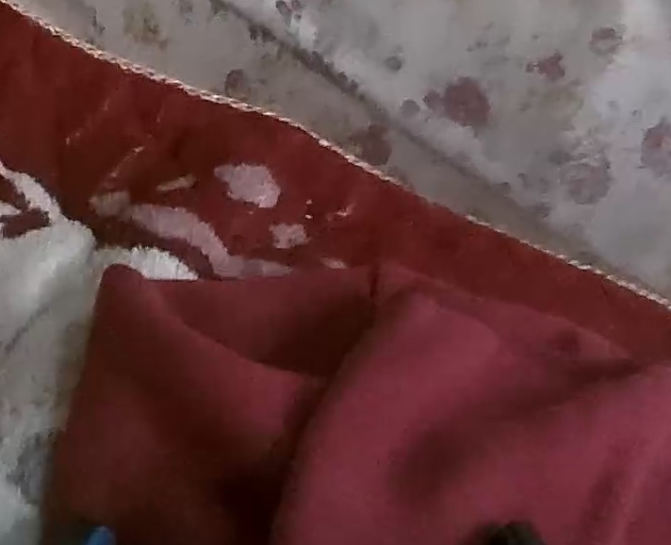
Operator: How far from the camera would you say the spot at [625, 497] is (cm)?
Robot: Approximately 12 cm.
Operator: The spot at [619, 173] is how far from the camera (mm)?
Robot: Roughly 286 mm from the viewpoint.
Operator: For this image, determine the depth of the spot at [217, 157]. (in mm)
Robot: About 247 mm.
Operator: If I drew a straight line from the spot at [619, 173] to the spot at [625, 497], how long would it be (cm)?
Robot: It's about 21 cm.
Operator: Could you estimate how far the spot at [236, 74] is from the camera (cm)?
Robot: About 29 cm.
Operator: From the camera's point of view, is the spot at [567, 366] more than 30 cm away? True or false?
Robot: false
